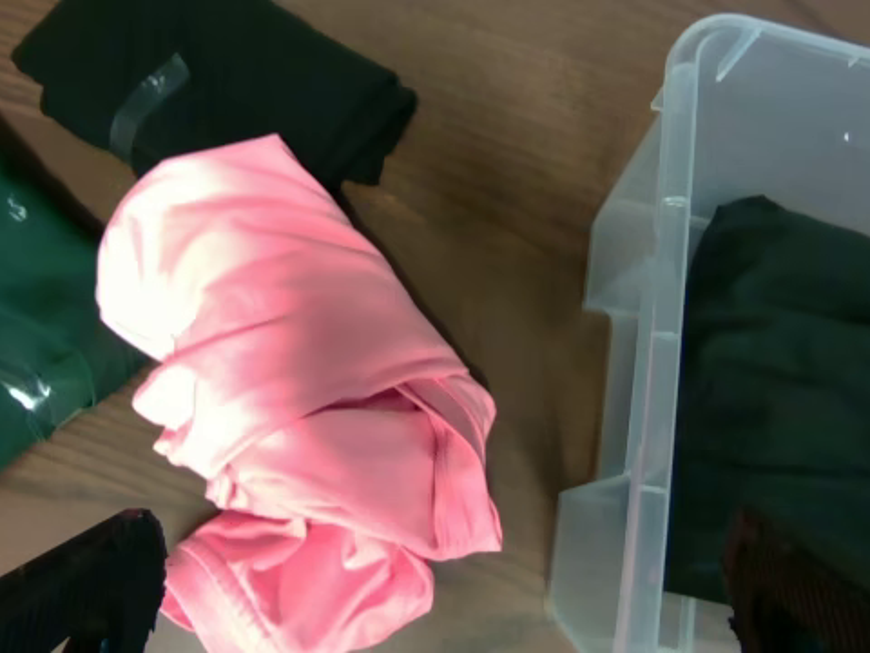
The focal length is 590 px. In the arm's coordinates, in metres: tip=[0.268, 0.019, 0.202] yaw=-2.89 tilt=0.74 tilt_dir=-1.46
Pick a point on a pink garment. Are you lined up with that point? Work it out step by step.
Pink garment: pixel (312, 396)
Spot straight below the gripper: (381, 507)
Offset right in the image ≈ -0.031 m
Offset up in the image ≈ 0.044 m
Image right, in the arm's axes = (cos(yaw), sin(yaw)) = (cos(-2.89), sin(-2.89)) = (-0.969, -0.249)
Image up, in the arm's axes = (-sin(yaw), cos(yaw)) = (0.249, -0.969)
Move = offset right × image right + offset up × image up = -0.031 × (-0.969, -0.249) + 0.044 × (0.249, -0.969) = (0.041, -0.035) m
Target = tip + move = (0.268, 0.019) + (0.041, -0.035) = (0.309, -0.016) m
Distance to move = √(0.041² + (-0.035)²) = 0.054 m
Lined up (within 0.02 m)? 0.054 ≥ 0.02, so no
